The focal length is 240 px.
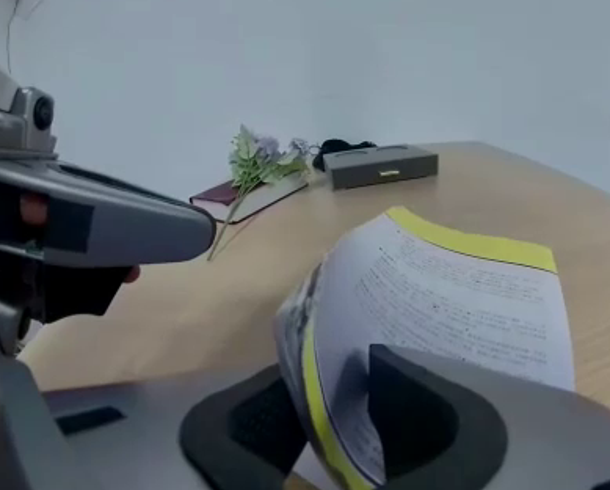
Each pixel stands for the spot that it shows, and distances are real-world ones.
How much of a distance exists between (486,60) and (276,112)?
0.86 metres

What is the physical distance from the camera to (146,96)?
872mm

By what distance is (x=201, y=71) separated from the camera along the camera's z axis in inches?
31.45

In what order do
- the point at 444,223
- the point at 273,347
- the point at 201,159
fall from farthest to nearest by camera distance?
1. the point at 201,159
2. the point at 444,223
3. the point at 273,347

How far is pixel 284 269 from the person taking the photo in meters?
0.28

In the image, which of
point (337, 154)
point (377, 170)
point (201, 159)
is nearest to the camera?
point (377, 170)

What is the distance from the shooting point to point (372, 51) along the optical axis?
678 millimetres

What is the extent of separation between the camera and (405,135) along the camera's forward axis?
2.681 ft

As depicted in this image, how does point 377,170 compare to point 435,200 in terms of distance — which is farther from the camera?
point 377,170

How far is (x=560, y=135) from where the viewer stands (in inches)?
25.33

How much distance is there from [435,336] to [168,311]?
26.9 cm

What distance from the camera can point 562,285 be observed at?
5.67 inches

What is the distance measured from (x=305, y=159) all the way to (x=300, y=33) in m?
0.62

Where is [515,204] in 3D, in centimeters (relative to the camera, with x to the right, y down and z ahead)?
(33.1, -6.2, 28.3)

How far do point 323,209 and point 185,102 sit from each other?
0.88 m

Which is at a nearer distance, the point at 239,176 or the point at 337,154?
the point at 239,176

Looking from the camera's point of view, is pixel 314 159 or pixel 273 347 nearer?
pixel 273 347

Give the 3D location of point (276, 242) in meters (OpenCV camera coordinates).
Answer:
(-0.040, -0.003, 0.341)

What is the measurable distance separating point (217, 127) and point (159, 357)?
0.94 m

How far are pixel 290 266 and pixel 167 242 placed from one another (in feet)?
0.61

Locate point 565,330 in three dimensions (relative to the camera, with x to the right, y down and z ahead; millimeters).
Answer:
(181, 67, 104)

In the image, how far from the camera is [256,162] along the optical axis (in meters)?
0.45

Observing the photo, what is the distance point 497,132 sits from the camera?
72.6 cm
